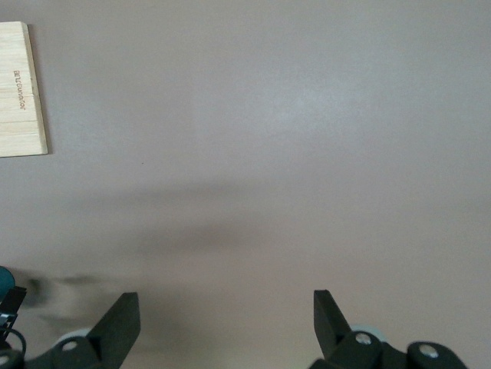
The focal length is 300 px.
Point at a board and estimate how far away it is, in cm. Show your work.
Pixel: (23, 137)
Endpoints: (23, 23), (23, 154)
Size in pixels = 154 - 23 = 131 px
True size: about 24.0 cm
Distance = focal length * true size / size in pixels = 300 * 24.0 / 131 = 55.0 cm
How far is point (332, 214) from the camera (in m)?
0.59
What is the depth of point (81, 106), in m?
0.57
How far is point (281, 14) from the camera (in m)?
0.54
